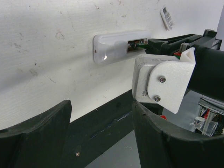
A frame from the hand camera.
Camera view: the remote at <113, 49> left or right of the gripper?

right

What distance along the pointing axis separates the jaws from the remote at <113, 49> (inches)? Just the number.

5

